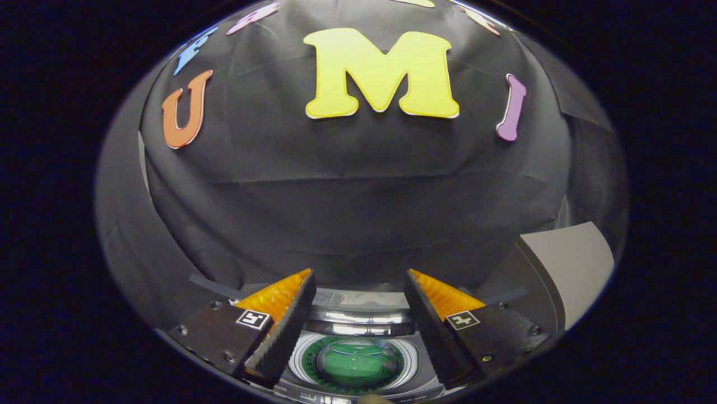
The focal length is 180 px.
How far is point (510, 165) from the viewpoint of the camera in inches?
17.42

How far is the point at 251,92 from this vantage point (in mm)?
296

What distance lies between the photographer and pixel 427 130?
0.386 meters

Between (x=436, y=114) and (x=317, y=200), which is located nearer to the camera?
(x=436, y=114)

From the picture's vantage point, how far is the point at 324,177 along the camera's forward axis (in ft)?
1.451

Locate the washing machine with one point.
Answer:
(358, 388)

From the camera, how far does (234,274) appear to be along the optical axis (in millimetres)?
689

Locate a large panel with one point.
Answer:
[566, 269]

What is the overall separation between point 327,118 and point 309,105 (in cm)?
5.8

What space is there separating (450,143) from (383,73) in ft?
0.857

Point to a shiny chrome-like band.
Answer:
(361, 320)

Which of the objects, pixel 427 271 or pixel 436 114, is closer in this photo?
pixel 436 114

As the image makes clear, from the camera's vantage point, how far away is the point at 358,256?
61.1 centimetres

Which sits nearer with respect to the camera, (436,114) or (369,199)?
(436,114)

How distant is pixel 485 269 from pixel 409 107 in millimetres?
897

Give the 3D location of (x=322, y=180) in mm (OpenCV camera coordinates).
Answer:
(-105, -65, 448)

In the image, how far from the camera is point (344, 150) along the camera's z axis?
1.340ft

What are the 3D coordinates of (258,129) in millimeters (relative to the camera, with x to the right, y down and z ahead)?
(-262, -210, 357)

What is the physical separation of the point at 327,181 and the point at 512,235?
83.0 cm

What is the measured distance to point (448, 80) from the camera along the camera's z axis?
0.301 m
